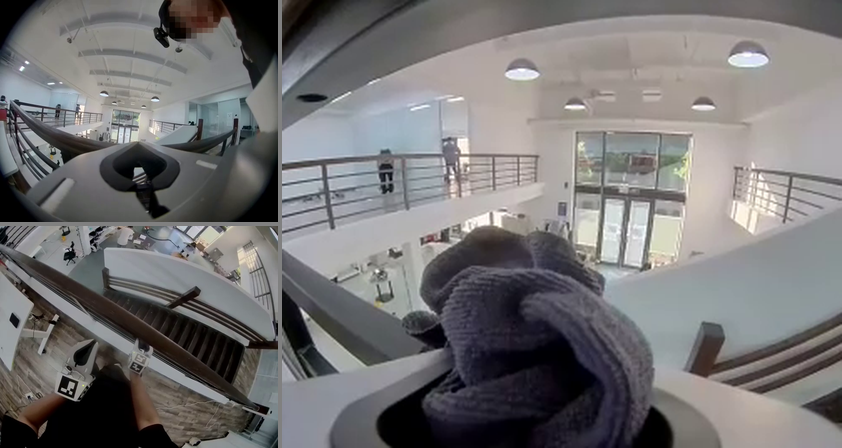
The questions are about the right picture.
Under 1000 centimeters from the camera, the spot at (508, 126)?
yes
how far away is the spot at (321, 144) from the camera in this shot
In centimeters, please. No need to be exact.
Maybe 384 centimeters.
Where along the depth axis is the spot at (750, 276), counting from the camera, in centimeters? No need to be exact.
Somewhere near 104 centimeters.
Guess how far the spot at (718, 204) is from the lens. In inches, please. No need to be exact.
Its depth is about 195 inches.
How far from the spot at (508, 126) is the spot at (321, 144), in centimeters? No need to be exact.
About 416 centimeters, straight-line.
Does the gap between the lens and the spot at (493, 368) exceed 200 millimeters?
no
